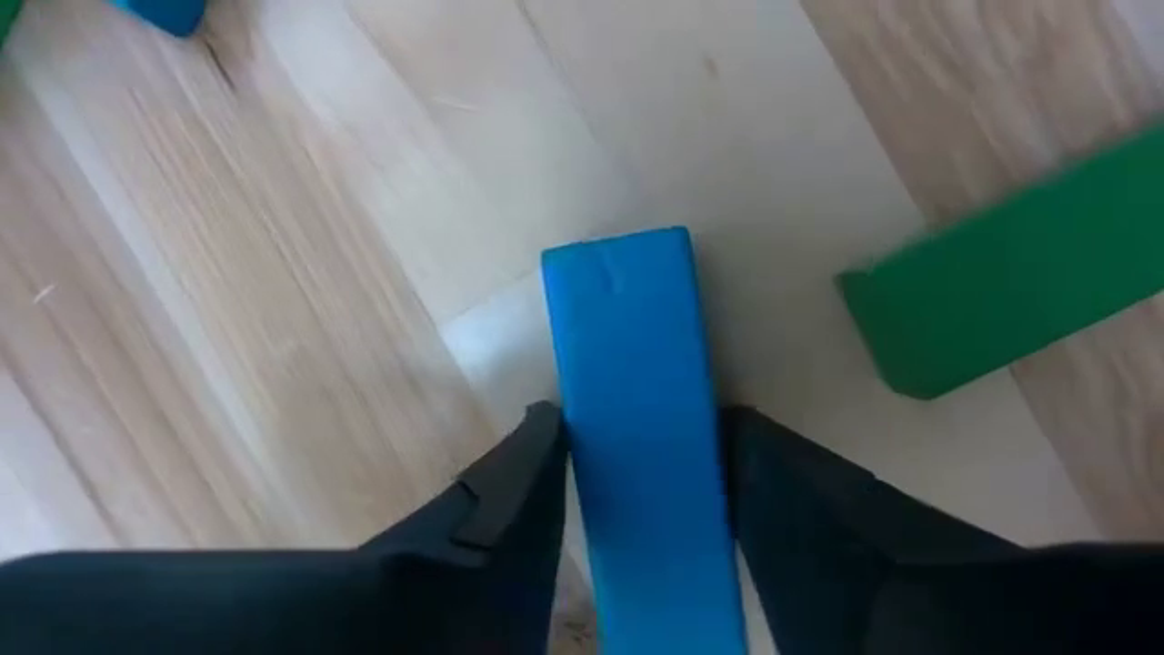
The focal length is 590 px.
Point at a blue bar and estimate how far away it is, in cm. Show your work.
Position in the image: (626, 401)
Opposite edges: (573, 461), (716, 439)
Apparent size = √((716 - 573)² + (461 - 439)²) = 145 px
True size ≈ 2.3 cm
Distance from the camera = focal length · true size / apparent size = 590 · 2.3 / 145 = 9.4 cm
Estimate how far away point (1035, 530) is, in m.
0.10
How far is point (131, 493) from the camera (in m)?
0.11
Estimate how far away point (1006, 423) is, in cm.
9.9
